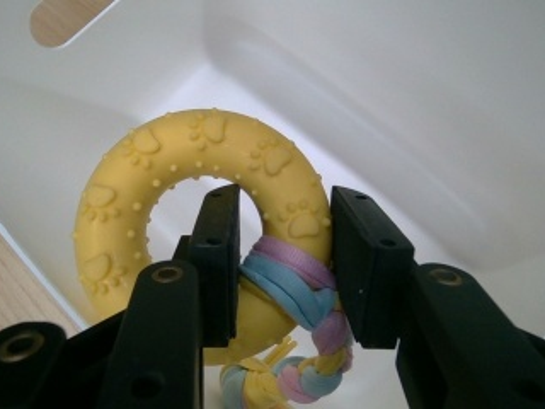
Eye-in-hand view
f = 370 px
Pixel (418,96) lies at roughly 21.3 centimetres from the camera.
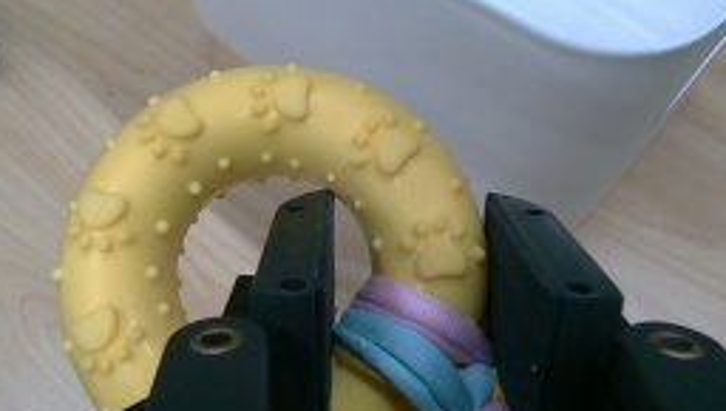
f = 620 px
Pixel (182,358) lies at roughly 6.6 centimetres from the camera.
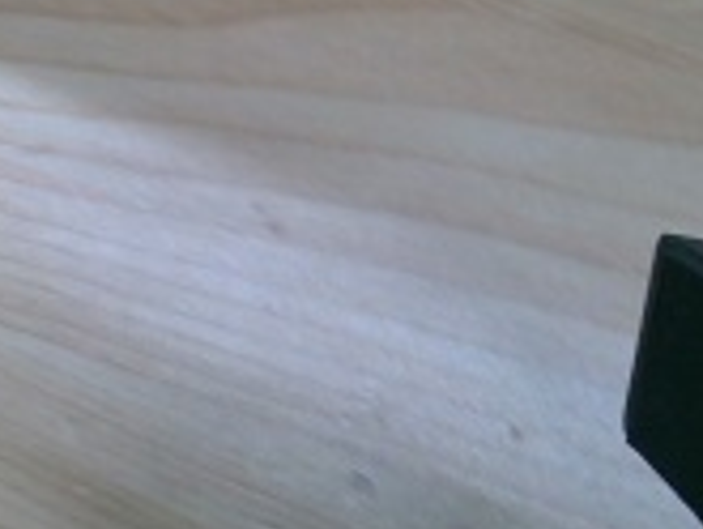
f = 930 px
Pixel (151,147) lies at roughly 15.0 centimetres from the camera.
